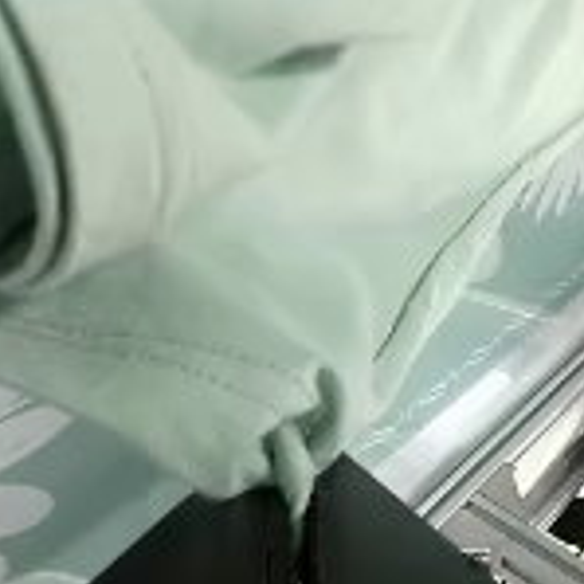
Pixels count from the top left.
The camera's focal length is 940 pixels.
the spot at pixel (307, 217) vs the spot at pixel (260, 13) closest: the spot at pixel (260, 13)
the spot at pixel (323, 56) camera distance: 23 cm
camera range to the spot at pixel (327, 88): 24 cm
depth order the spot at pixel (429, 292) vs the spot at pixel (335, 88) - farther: the spot at pixel (429, 292)
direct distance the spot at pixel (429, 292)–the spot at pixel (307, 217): 9 cm
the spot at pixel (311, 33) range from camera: 22 cm
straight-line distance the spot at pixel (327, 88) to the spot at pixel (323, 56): 1 cm
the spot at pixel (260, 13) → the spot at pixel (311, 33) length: 2 cm
